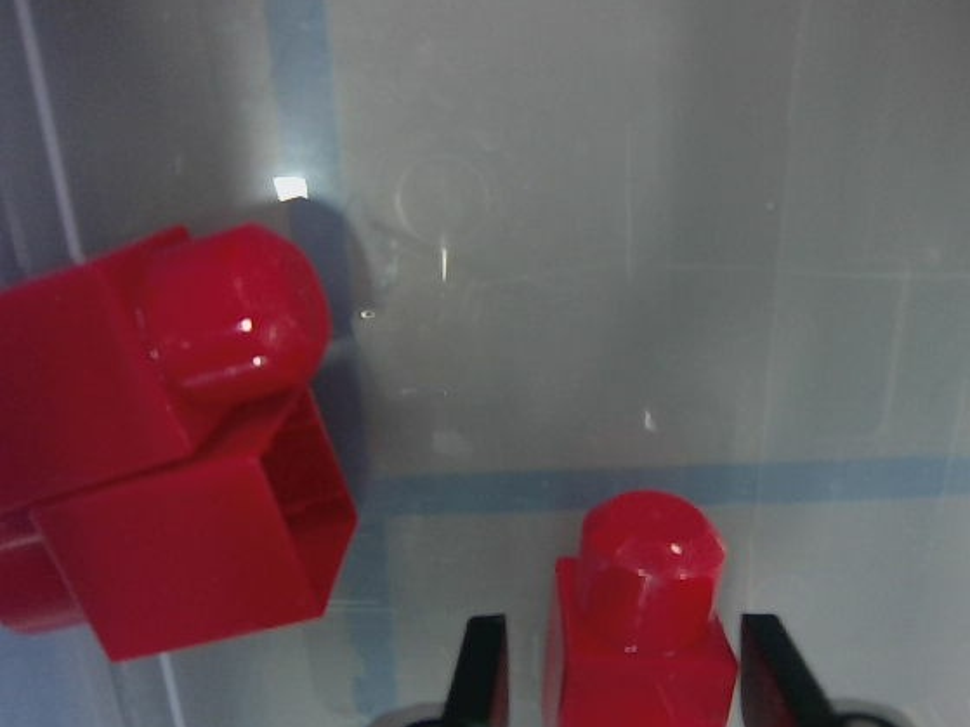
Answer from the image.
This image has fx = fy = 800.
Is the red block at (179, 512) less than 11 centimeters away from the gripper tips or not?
yes
